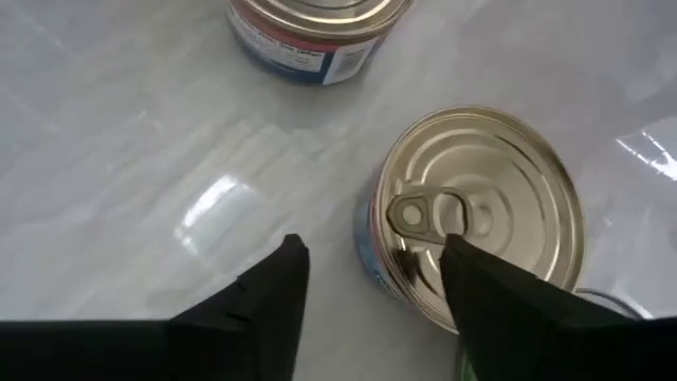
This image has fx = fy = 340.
Toward the lid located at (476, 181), the blue-and-red labelled tin located at (323, 61) must move in the image in this vertical direction: down.
To place the lid at the blue-and-red labelled tin located at (323, 61), the robot would have to move it horizontally to the left in the image.
